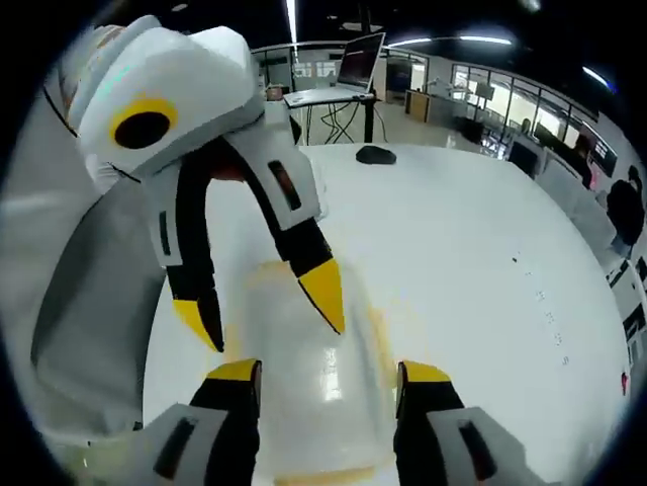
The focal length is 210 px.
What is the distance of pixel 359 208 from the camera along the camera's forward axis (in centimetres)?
35.7

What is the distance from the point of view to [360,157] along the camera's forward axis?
47.7 centimetres

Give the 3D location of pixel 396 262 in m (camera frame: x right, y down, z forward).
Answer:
(0.097, 0.006, 0.277)

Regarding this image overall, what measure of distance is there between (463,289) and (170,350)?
0.393m

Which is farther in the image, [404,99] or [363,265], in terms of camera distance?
[404,99]

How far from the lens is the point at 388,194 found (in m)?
0.381

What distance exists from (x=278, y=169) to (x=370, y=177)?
0.375 metres

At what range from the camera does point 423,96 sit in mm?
3202

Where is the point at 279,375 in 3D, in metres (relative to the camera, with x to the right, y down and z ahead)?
(-0.046, 0.118, 0.189)

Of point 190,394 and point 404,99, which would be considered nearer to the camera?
point 190,394

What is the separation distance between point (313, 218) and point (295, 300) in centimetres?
16.1

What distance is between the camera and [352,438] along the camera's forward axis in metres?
0.144

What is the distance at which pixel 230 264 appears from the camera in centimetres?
28.6

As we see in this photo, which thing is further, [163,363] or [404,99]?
[404,99]

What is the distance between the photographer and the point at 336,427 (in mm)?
153

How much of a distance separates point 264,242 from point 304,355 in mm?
180

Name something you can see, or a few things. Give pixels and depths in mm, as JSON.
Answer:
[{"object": "table", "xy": [455, 233], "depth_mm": 310}]

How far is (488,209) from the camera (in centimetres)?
35.8
